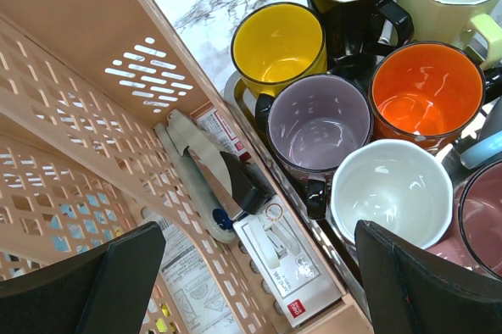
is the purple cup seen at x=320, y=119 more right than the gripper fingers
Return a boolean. true
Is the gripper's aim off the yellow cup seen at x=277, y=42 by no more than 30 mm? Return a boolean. false
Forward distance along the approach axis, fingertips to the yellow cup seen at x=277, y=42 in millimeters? 265
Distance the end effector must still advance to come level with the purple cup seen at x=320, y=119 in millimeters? 197
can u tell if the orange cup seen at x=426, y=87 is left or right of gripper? right
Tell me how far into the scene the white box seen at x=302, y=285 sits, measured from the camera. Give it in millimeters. 295
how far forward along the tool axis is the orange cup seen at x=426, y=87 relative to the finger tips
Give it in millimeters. 197
